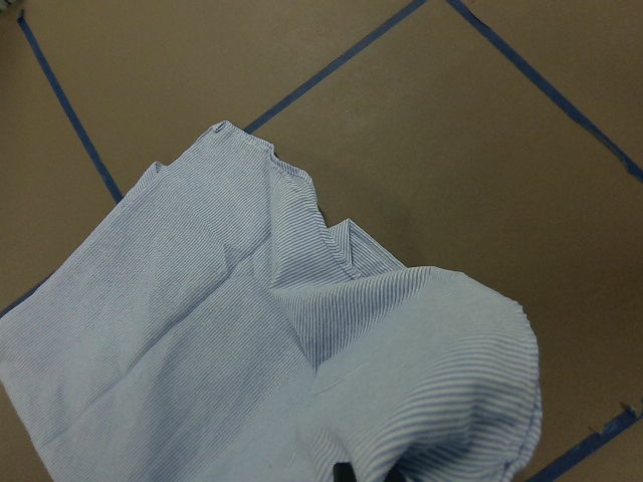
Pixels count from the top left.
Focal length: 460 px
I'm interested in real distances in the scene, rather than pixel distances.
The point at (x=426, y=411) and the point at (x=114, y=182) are 42.2 centimetres apart.
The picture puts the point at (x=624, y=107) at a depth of 39.6 centimetres.
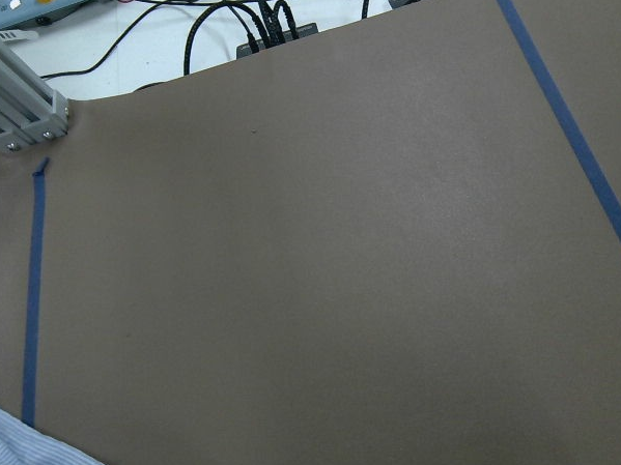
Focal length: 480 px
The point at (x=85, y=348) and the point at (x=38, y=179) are 15.9 centimetres apart.
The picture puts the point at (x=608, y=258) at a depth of 28.2 centimetres.
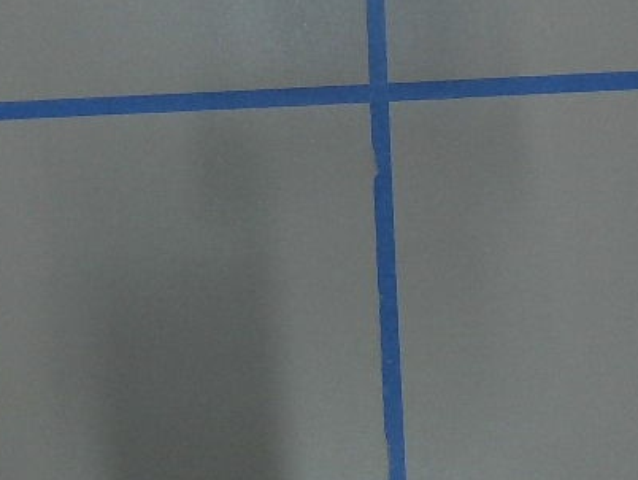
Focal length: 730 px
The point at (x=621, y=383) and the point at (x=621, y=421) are 1.9 centimetres apart.
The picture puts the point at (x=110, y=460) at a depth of 38.8 centimetres.
